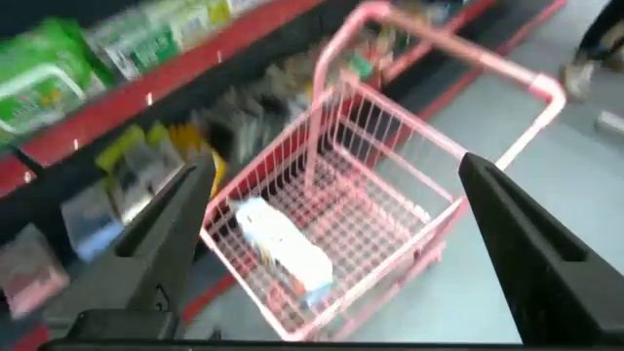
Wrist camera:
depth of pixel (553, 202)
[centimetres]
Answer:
138.2 centimetres
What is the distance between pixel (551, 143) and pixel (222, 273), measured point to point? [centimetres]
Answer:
156.6 centimetres
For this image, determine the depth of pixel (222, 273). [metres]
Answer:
1.172 metres
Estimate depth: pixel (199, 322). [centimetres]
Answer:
121.7 centimetres
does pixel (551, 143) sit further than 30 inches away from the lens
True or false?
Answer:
True
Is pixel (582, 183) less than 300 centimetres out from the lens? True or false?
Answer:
True
